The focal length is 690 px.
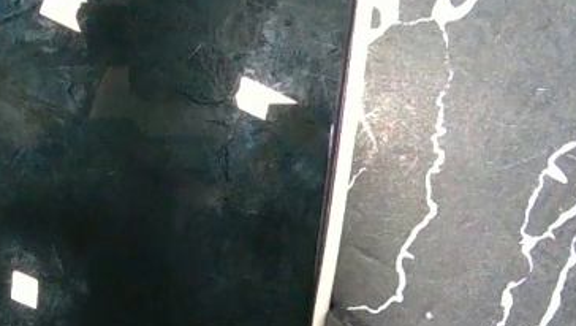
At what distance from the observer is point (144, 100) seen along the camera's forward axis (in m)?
0.125

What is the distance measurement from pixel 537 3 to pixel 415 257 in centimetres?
5.5

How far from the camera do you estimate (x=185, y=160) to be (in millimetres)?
128

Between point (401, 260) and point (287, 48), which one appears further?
point (401, 260)

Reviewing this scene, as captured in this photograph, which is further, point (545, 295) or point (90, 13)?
point (545, 295)

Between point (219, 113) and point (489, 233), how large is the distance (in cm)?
6.6

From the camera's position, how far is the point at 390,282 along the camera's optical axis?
0.153m

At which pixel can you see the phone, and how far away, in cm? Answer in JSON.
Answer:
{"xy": [154, 235], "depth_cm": 13.0}

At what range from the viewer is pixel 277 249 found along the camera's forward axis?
0.441 feet

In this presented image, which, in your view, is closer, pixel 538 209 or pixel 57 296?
pixel 57 296

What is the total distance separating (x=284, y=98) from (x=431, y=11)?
36 mm

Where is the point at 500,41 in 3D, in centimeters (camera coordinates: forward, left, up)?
(14.7, -4.1, 2.3)

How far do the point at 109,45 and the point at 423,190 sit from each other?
0.233 ft

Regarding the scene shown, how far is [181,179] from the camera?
0.422 ft

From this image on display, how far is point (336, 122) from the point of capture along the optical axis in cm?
13.3

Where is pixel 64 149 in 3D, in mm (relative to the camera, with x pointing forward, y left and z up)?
(124, 42, 3)

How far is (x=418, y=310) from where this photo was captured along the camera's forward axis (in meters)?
0.155

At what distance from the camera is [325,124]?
13.2cm
